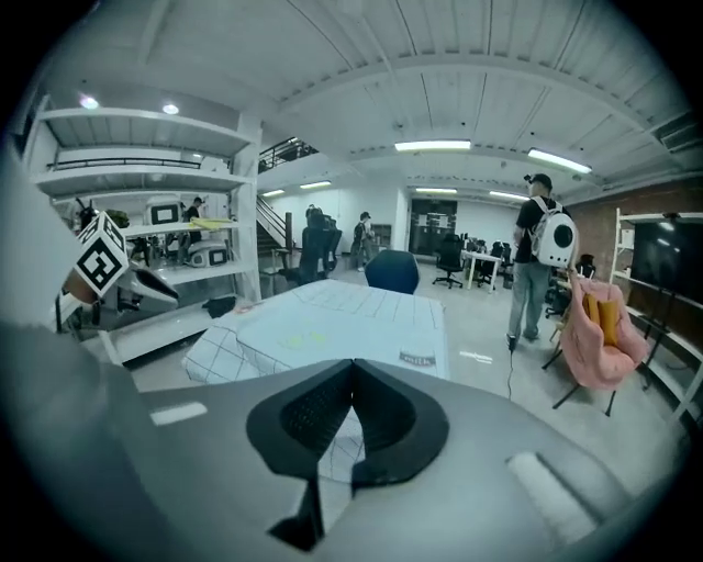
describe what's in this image A fisheye view from a gripper over a table with a pale grid-patterned cover, in a large open workspace with metal shelves, office chairs, a pink chair and a few people.
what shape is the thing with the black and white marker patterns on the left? It's a cube.
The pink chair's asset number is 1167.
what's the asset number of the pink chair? The pink chair's asset number is 1167.
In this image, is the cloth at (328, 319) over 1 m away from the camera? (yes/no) No.
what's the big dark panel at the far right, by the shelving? It's a large flat screen, like a TV or monitor.
